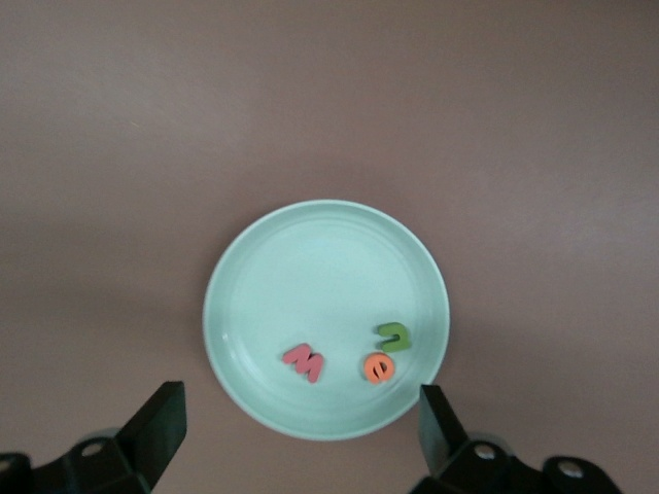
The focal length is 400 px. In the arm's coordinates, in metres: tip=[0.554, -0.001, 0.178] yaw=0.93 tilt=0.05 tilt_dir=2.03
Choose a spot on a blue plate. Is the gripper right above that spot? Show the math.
Blue plate: at (323, 272)
Where the gripper would land: (312, 305)
Gap right in the picture ≈ 0.010 m
Gap up in the picture ≈ 0.028 m
Picture right, in the arm's axes = (cos(yaw), sin(yaw)) = (cos(0.93), sin(0.93)) = (0.598, 0.802)
Picture up, in the arm's axes = (-sin(yaw), cos(yaw)) = (-0.802, 0.598)
Move = gap right * picture right + gap up * picture up = 0.010 * (0.598, 0.802) + 0.028 * (-0.802, 0.598) = (-0.016, 0.025) m
Target = tip + move = (0.554, -0.001) + (-0.016, 0.025) = (0.538, 0.024) m
Length of the move = sqrt((-0.016)^2 + 0.025^2) = 0.030 m
Lined up (within 0.02 m)? 0.030 >= 0.02, so no
